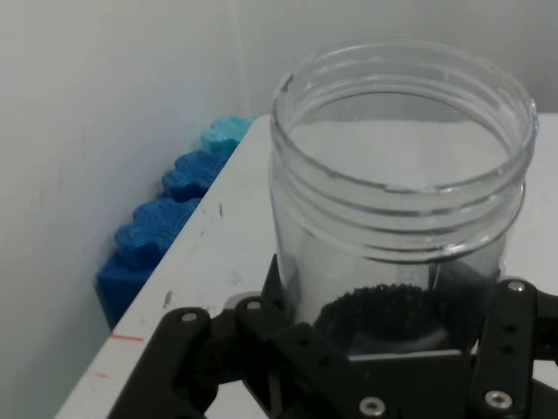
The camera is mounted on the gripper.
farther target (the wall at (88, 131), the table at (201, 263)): wall
